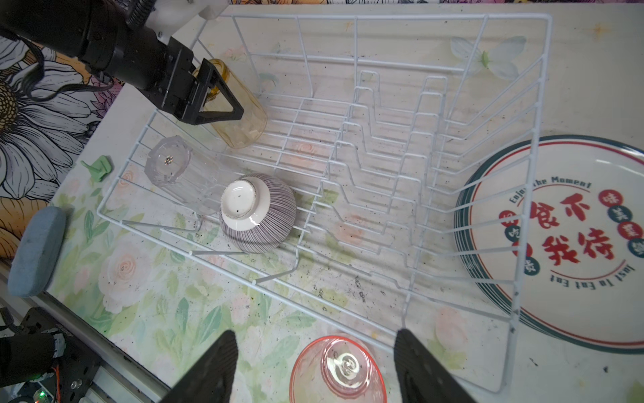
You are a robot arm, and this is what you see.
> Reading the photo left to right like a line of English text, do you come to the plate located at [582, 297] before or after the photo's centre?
After
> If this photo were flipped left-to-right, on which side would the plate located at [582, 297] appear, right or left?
Left
